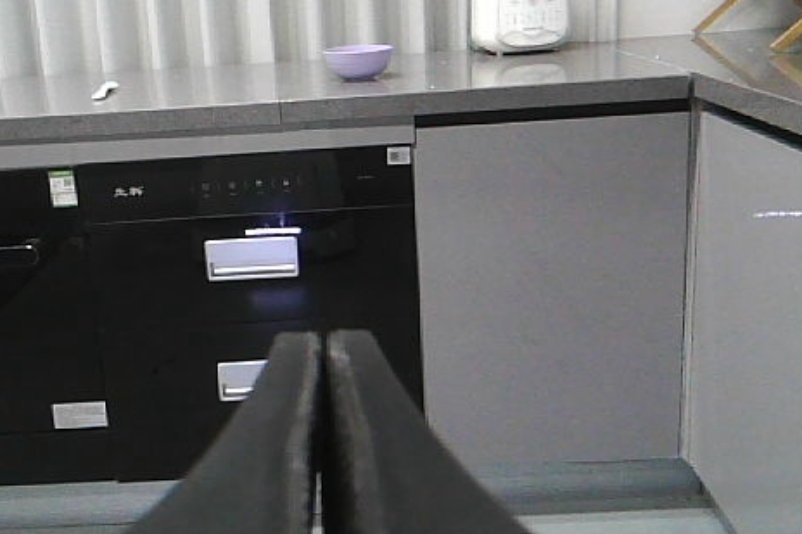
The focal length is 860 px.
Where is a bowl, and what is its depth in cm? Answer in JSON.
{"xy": [356, 59], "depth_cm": 155.9}
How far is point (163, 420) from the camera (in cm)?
159.7
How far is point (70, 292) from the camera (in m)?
1.53
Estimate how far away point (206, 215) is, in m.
1.49
